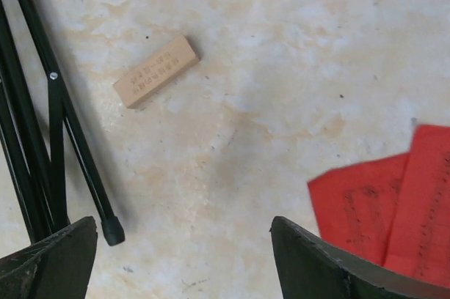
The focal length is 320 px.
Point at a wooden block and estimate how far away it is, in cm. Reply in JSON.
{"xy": [173, 58], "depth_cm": 26.2}
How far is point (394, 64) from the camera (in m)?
0.24
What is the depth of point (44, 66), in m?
0.28
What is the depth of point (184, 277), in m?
0.30
